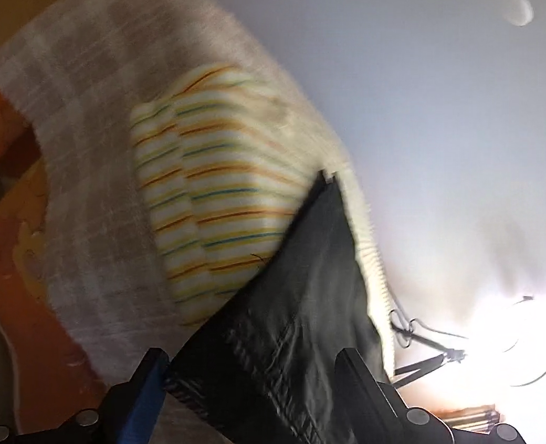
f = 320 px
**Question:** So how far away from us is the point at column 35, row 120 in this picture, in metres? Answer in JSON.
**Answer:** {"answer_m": 0.141}

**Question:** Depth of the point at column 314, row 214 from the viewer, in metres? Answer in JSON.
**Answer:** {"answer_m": 0.169}

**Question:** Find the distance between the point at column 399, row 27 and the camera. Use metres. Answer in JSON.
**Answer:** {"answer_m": 0.612}

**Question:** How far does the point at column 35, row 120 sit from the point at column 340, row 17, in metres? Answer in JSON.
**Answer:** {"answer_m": 0.738}

